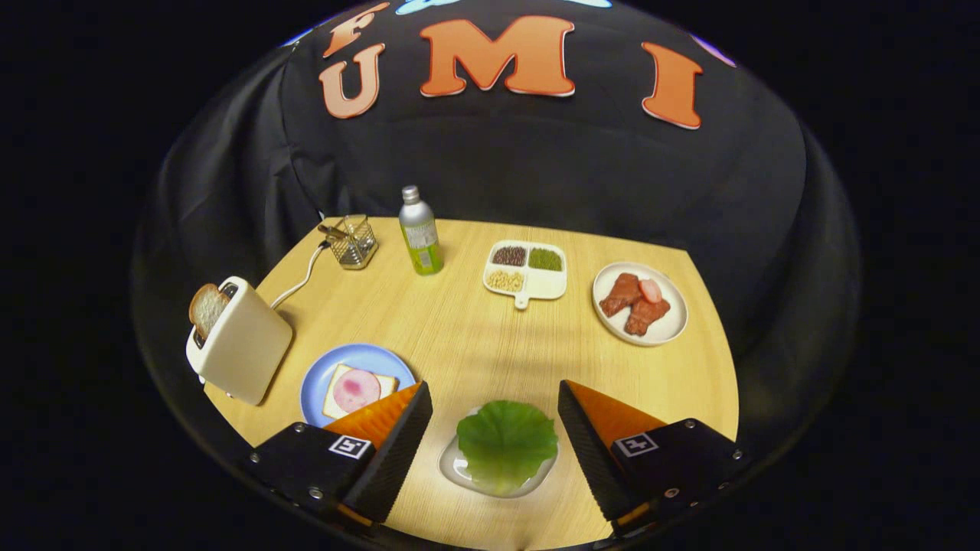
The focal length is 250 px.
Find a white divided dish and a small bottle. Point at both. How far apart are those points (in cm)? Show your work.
White divided dish: at (546, 282), depth ≈ 47.2 cm
Small bottle: at (416, 219), depth ≈ 40.0 cm
Difference across the image ≈ 26.1 cm
Depth difference = 47.2 - 40.0 = 7.2 cm
Straight-line distance = √(difference across the image² + depth difference²) = √(26.1² + 7.2²) = 27.1 cm
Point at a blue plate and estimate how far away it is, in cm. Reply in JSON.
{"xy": [365, 357], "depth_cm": 34.5}
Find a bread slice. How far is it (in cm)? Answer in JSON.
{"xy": [389, 383], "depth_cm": 30.8}
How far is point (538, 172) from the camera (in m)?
0.532
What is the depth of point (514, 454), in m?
0.234
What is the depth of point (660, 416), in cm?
27.0
